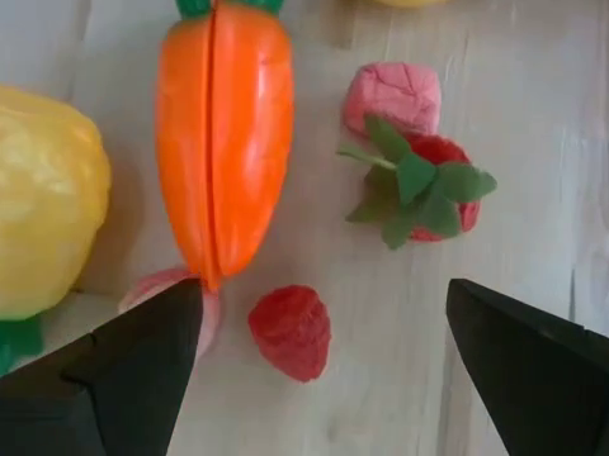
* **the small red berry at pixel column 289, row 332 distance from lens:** 11.5 cm.
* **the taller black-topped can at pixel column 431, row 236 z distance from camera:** Not in view.
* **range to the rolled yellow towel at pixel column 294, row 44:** No rolled yellow towel in view.
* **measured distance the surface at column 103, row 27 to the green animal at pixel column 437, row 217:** Green animal not visible.
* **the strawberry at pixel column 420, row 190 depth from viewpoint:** 10.9 cm.
